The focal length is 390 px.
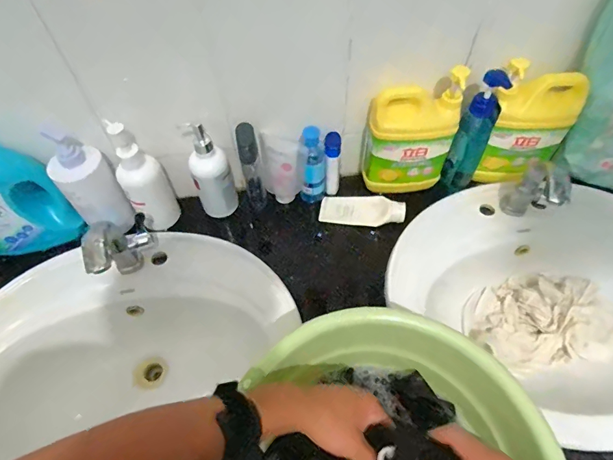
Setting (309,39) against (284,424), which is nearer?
(284,424)

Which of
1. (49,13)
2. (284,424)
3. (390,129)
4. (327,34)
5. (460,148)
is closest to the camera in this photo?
(284,424)

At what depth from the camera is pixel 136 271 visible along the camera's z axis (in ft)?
2.235

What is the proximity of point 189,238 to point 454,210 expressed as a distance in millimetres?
485

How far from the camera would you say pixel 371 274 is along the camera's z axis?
731mm

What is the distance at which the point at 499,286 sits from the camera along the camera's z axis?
0.777m

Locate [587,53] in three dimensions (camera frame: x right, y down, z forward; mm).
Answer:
(438, -275, 615)

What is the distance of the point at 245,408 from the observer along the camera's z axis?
358 mm

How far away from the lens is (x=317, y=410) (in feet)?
1.337

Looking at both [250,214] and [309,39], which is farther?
[250,214]

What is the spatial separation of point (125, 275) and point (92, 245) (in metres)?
0.140

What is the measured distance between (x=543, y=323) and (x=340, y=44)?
0.589 metres

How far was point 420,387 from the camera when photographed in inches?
20.82

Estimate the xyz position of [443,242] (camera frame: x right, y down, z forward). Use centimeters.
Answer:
(24.4, 2.1, 70.5)

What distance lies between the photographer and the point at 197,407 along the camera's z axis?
0.347 metres

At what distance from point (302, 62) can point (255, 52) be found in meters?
0.078

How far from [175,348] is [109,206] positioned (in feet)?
0.952

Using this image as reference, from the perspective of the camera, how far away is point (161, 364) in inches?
29.45

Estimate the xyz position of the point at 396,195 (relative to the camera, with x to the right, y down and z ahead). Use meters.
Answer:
(0.183, -0.071, 0.801)

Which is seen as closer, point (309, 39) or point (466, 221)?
point (309, 39)

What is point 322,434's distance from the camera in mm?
400

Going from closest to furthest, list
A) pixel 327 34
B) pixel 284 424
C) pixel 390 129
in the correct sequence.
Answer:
pixel 284 424, pixel 327 34, pixel 390 129

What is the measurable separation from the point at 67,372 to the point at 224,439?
0.468 meters
